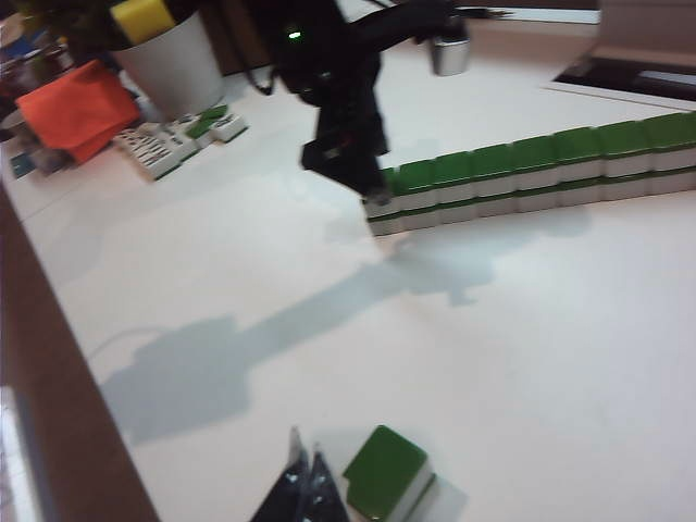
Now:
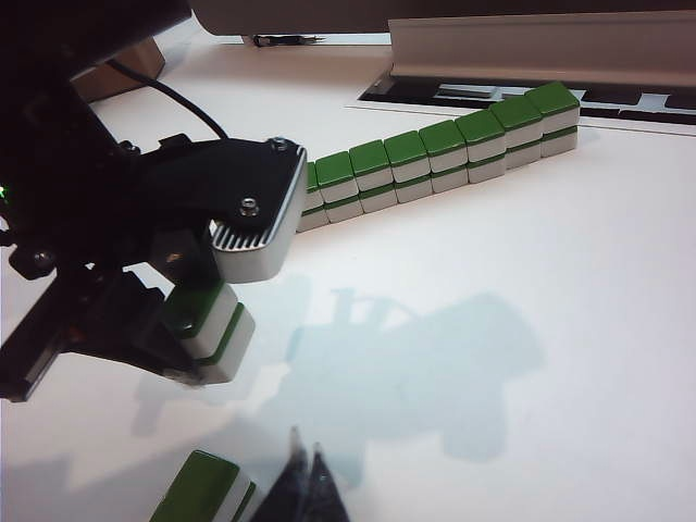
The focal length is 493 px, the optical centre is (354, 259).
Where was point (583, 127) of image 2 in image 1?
out of view
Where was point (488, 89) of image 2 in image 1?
out of view
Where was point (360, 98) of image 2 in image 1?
[555, 79]
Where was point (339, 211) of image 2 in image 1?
[532, 200]
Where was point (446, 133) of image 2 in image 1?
[675, 127]
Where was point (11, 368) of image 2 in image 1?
moved
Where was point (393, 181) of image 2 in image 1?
[600, 175]
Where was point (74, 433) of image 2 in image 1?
[252, 376]
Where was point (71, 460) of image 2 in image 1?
[249, 401]
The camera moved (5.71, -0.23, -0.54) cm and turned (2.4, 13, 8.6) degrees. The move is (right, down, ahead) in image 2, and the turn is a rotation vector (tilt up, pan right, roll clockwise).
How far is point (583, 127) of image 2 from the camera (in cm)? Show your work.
In image 1: out of view, so can't triangulate
Depth ≈ 46.4 cm
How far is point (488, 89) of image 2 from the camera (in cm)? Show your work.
In image 1: out of view, so can't triangulate
Depth ≈ 56.0 cm
